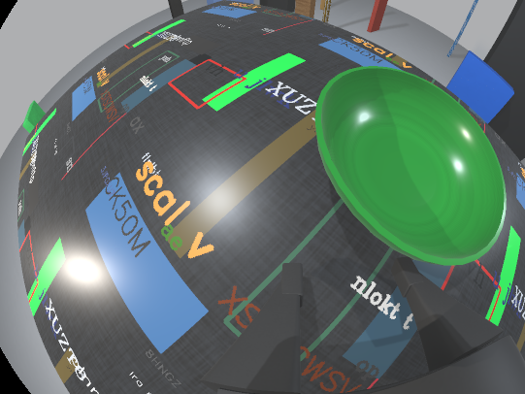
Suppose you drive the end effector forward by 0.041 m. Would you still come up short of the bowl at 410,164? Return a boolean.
true

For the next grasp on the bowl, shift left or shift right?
right

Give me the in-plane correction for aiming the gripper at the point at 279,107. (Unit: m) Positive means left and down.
0.039, -0.070

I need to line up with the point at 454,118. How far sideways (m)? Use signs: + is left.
-0.104

